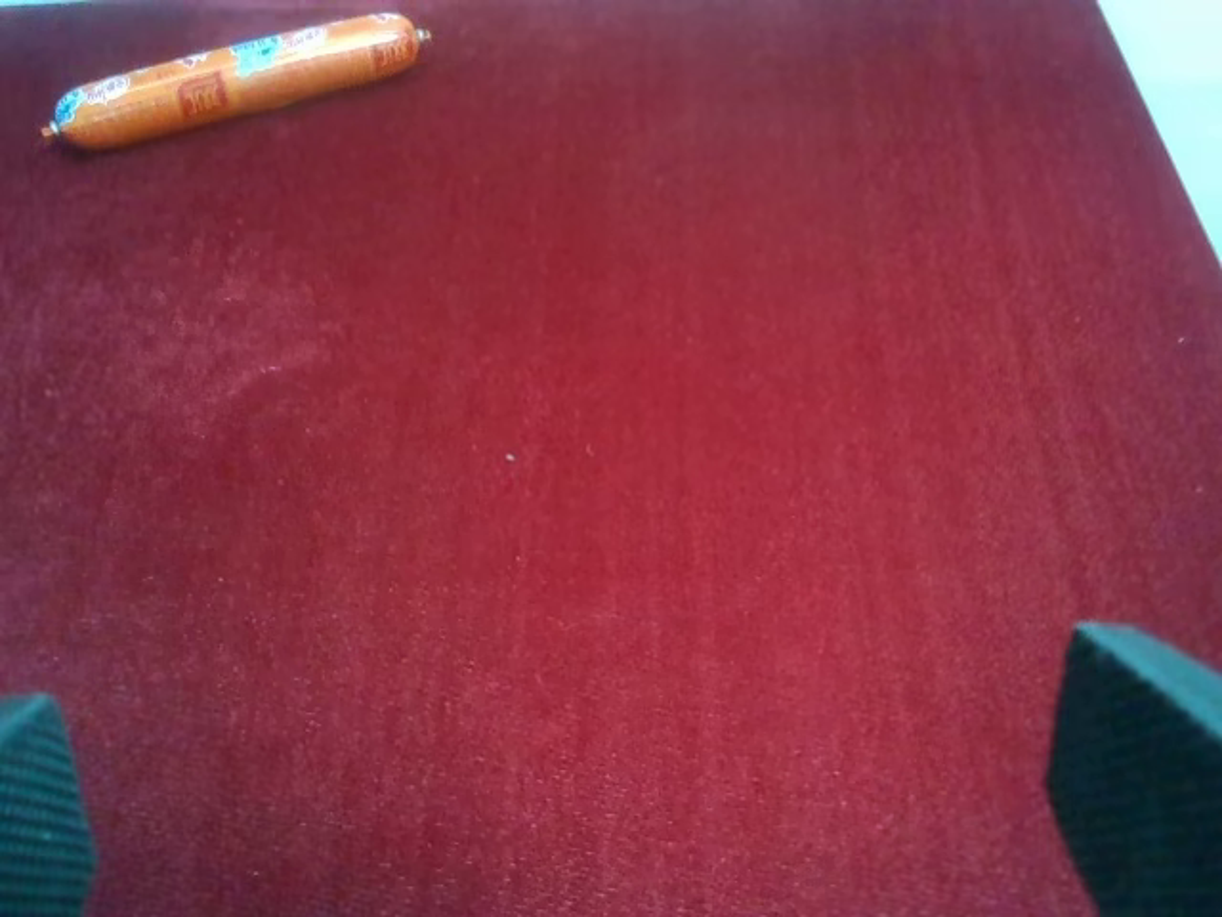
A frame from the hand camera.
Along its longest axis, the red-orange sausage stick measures 18.1 centimeters.
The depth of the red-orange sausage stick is 54.7 centimeters.
